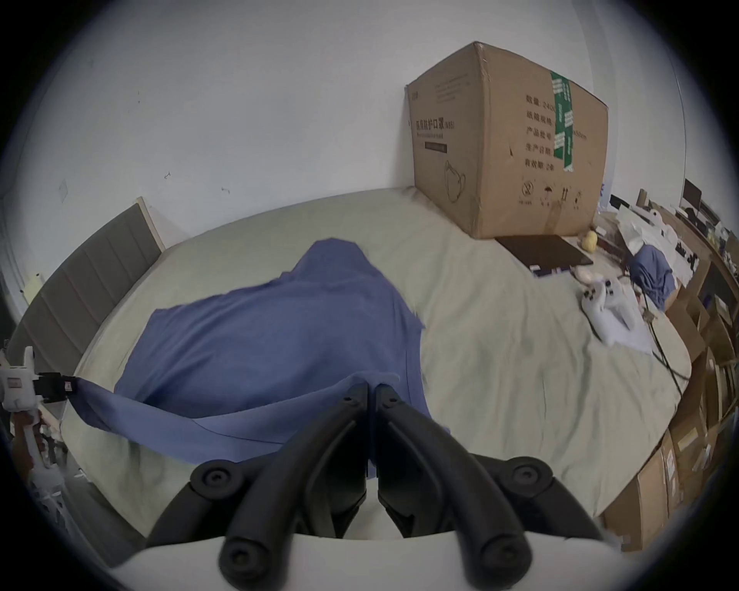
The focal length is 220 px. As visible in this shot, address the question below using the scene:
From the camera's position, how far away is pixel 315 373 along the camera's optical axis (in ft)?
0.90

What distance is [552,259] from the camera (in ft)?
1.33

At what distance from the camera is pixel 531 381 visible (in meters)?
0.22

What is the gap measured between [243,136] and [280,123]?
0.18 meters

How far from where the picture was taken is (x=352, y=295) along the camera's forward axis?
1.253 feet

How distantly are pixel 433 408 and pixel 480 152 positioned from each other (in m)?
0.51

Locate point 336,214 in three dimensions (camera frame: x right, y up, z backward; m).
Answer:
(-0.115, 0.286, -0.726)

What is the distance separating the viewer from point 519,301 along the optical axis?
32.7 centimetres

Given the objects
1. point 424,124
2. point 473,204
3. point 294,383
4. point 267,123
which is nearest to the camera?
point 294,383

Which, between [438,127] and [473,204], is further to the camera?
[438,127]

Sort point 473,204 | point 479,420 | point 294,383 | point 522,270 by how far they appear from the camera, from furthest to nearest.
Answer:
point 473,204, point 522,270, point 294,383, point 479,420

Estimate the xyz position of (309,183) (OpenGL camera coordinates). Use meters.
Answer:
(-0.277, 0.526, -0.913)

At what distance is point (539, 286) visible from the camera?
1.140ft

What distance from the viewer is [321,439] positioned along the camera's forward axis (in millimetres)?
64

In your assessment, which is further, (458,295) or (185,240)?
(185,240)

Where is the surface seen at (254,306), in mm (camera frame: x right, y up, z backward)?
(-223, -20, -389)

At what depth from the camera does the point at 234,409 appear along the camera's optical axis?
234 millimetres

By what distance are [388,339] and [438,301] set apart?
11.2 cm

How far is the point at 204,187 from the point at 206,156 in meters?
0.16

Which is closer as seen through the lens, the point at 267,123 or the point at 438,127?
the point at 438,127

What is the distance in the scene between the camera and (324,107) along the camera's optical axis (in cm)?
69.2

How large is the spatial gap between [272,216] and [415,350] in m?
0.83

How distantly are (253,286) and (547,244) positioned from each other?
0.76 metres
